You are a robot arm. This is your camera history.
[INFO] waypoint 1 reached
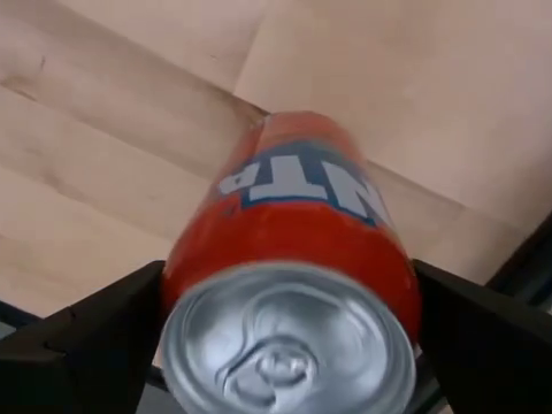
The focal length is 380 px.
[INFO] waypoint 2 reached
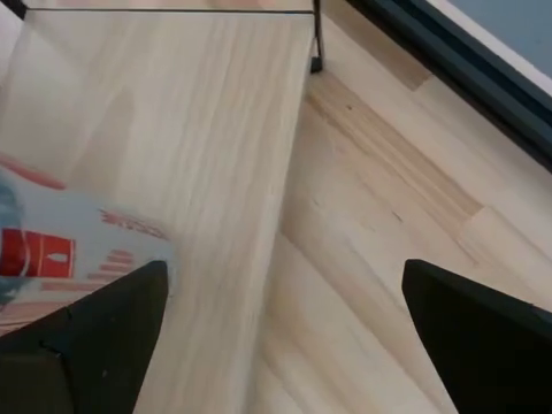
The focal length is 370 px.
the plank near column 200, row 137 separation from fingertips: 116 mm.
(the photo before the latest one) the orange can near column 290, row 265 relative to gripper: 3 mm left / 18 mm up / 28 mm back.
